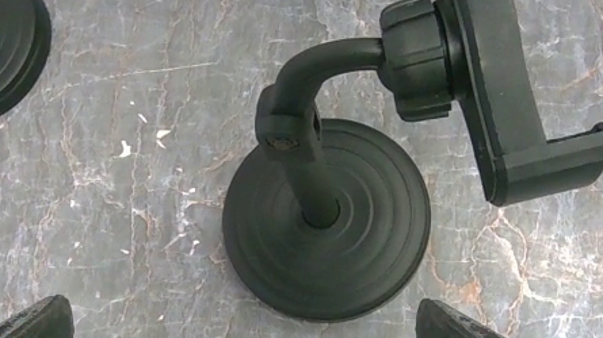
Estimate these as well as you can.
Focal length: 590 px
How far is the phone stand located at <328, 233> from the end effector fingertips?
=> About 0.166 m.
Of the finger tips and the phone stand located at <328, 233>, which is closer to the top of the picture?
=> The phone stand located at <328, 233>.
